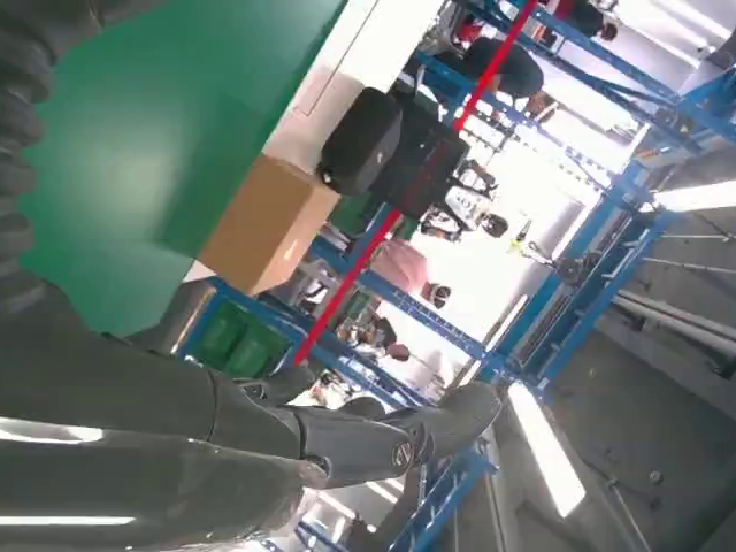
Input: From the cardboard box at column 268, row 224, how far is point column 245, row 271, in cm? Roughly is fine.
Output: 9
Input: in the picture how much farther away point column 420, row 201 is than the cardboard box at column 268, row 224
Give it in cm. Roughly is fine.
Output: 160
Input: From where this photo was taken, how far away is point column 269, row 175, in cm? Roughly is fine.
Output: 80
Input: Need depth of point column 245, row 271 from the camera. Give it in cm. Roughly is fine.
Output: 82
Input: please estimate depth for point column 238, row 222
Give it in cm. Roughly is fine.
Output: 81
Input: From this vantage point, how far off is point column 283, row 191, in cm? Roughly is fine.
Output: 80
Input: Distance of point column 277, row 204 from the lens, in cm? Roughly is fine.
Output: 80
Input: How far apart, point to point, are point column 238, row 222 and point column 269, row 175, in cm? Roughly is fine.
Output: 9
